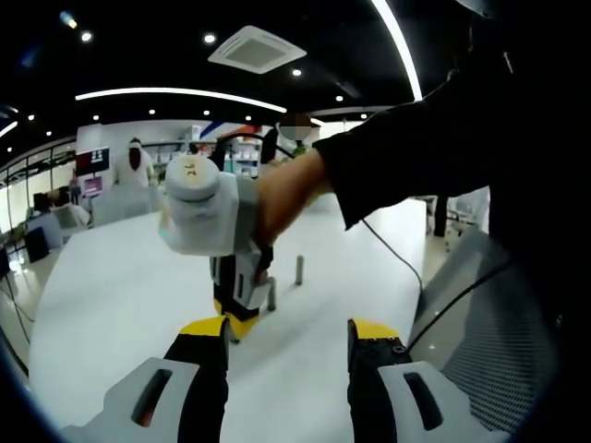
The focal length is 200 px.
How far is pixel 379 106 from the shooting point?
3992 millimetres

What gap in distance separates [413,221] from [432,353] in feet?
2.686

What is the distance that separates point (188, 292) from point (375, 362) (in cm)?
34.8

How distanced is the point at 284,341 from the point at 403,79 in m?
4.392

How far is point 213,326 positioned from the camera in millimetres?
90

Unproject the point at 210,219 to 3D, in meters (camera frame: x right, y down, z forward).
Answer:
(-0.058, -0.006, 0.127)

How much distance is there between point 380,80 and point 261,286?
4.386 m

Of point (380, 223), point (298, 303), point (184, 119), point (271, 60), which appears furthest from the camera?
point (184, 119)

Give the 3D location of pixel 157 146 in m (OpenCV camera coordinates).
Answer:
(-3.703, -2.242, 4.046)

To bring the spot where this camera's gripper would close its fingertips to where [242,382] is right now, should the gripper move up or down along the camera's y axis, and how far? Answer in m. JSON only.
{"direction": "down", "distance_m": 0.112}

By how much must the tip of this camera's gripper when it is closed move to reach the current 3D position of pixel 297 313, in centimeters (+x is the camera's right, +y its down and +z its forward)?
(0.3, 7.4, 17.0)

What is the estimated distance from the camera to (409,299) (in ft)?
0.983

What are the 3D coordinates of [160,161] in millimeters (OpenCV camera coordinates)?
(-3631, -1816, 4219)

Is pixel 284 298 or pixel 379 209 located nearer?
pixel 284 298

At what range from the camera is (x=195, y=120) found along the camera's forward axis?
461.0cm

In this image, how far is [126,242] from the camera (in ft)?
1.678

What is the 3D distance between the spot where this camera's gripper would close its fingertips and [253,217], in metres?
0.087

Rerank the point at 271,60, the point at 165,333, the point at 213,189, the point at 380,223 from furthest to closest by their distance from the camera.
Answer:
the point at 271,60, the point at 380,223, the point at 165,333, the point at 213,189

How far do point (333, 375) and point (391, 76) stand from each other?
14.038 feet

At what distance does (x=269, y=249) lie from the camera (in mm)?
176

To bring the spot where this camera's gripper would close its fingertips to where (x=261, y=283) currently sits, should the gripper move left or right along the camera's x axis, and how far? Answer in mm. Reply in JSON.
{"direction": "left", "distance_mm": 33}

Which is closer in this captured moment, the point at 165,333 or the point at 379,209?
the point at 165,333

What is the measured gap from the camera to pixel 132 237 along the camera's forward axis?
0.557 metres

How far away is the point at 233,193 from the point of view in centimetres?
13.7

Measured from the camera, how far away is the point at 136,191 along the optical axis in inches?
34.53

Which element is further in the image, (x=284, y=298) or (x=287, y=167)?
(x=284, y=298)

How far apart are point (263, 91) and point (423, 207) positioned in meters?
4.341
